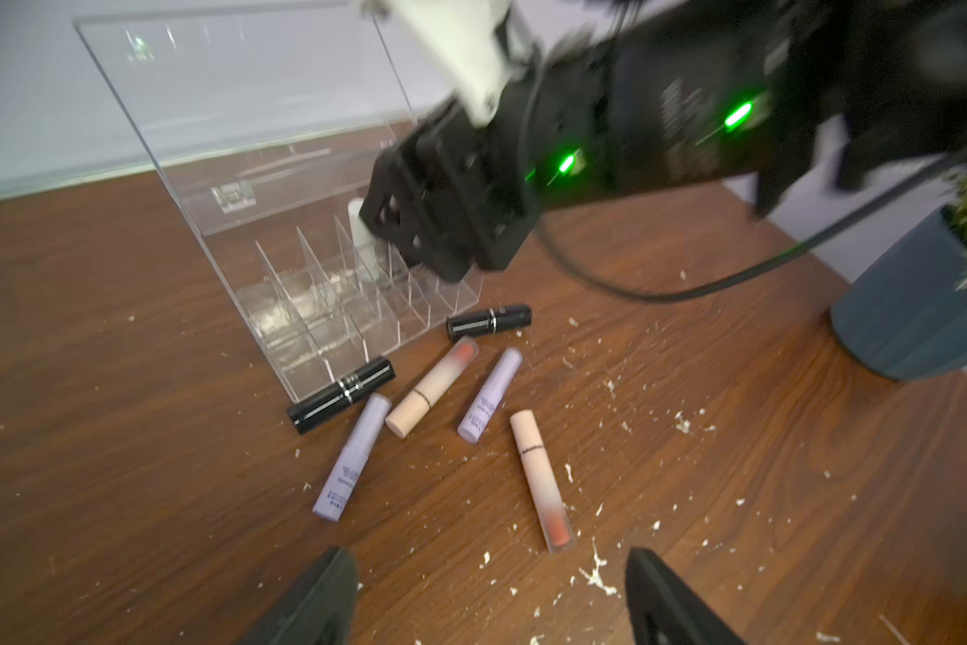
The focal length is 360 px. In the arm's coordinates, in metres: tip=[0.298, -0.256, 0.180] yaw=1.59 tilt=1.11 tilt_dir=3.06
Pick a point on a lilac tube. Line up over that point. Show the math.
Lilac tube: pixel (490, 393)
Where the gripper would land: (438, 601)
Error right in the picture ≈ 0.030 m
Error up in the picture ≈ 0.124 m
Picture right, in the arm's axes = (cos(yaw), sin(yaw)) = (cos(1.59), sin(1.59)) = (-0.019, 1.000)
Picture up, in the arm's axes = (-sin(yaw), cos(yaw)) = (-1.000, -0.019)
Move = error right × picture right + error up × picture up = 0.030 × (-0.019, 1.000) + 0.124 × (-1.000, -0.019) = (-0.125, 0.028) m
New position = tip + move = (0.298, -0.256) + (-0.125, 0.028) = (0.173, -0.228) m
Length of the move = √((-0.125)² + 0.028²) = 0.128 m
Lined up to begin with (within 0.02 m)? 0.128 ≥ 0.02, so no
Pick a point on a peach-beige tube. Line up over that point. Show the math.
Peach-beige tube: pixel (544, 490)
Where the gripper would land: (438, 601)
Error right in the picture ≈ 0.069 m
Error up in the picture ≈ 0.060 m
Picture right, in the arm's axes = (cos(yaw), sin(yaw)) = (cos(1.59), sin(1.59)) = (-0.019, 1.000)
Picture up, in the arm's axes = (-sin(yaw), cos(yaw)) = (-1.000, -0.019)
Move = error right × picture right + error up × picture up = 0.069 × (-0.019, 1.000) + 0.060 × (-1.000, -0.019) = (-0.061, 0.068) m
New position = tip + move = (0.298, -0.256) + (-0.061, 0.068) = (0.237, -0.188) m
Length of the move = √((-0.061)² + 0.068²) = 0.091 m
Lined up to begin with (within 0.02 m)? 0.091 ≥ 0.02, so no
